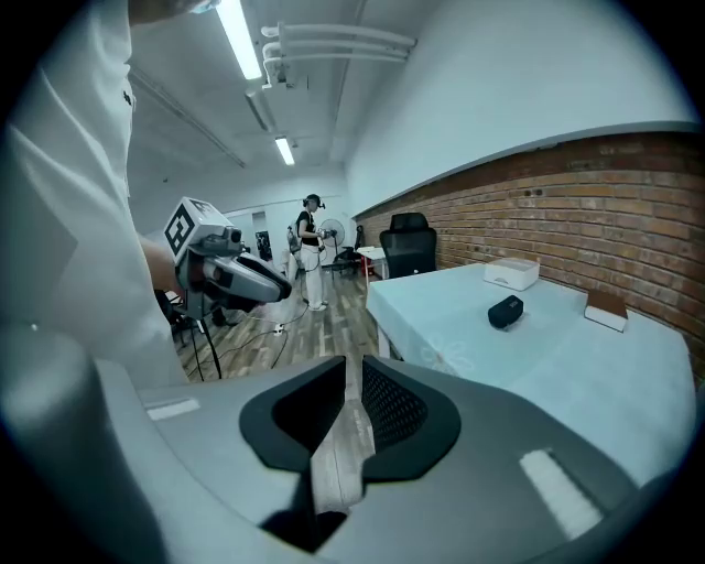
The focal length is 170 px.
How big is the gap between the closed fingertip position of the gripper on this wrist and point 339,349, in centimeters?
148.3

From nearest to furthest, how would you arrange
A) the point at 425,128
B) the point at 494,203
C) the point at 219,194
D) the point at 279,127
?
1. the point at 494,203
2. the point at 425,128
3. the point at 279,127
4. the point at 219,194

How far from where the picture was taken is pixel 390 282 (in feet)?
2.767

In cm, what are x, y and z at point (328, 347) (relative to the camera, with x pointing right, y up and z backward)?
(-23.8, -68.3, -148.5)

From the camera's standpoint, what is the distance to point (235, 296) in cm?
22.6

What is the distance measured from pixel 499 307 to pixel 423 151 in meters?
1.440

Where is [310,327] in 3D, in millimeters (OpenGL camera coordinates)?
(-513, -616, -1862)

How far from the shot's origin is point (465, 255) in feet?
3.819

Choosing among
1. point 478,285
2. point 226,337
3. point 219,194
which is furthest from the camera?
point 219,194

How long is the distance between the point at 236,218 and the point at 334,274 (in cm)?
320.5

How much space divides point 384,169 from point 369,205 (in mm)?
919

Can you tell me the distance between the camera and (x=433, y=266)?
138.7 centimetres

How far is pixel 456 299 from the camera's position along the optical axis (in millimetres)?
570

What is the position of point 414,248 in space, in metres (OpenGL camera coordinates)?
(0.528, 0.231, -1.404)

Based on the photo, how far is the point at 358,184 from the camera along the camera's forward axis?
10.933ft

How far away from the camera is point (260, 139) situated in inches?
105.32

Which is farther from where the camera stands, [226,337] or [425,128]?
[226,337]

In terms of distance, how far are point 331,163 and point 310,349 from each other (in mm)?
4718

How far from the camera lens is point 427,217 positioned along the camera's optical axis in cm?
156.6

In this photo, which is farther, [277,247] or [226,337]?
[277,247]

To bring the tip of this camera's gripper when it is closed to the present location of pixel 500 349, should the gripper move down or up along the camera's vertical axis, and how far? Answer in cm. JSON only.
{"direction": "down", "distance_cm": 11.8}

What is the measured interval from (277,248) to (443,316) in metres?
4.702

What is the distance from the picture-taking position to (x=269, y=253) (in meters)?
4.571

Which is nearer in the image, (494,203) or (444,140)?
(494,203)

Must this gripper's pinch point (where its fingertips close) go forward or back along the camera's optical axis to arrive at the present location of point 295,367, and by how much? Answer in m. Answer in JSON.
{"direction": "back", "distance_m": 0.024}

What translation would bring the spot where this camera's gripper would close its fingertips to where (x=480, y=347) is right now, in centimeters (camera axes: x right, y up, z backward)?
(30.1, -11.6, -21.0)

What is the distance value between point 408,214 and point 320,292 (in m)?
1.576
